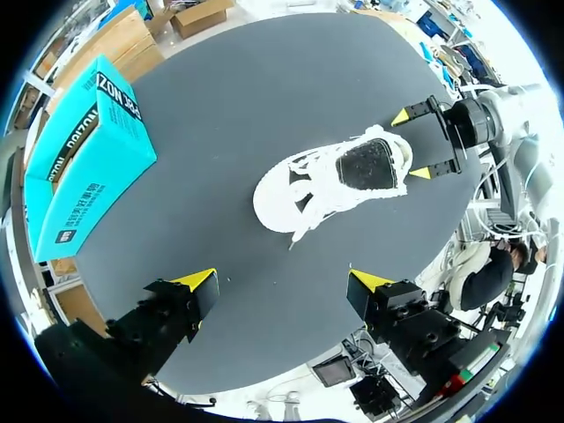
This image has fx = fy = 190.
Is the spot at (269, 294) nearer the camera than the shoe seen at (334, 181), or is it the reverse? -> The shoe seen at (334, 181)
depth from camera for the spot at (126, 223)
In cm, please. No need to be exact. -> 24 cm
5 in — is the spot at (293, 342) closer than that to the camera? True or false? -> False
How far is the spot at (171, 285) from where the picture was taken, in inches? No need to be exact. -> 3 in
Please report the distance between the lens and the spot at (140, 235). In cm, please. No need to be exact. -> 25 cm
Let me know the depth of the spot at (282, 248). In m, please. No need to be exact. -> 0.27 m
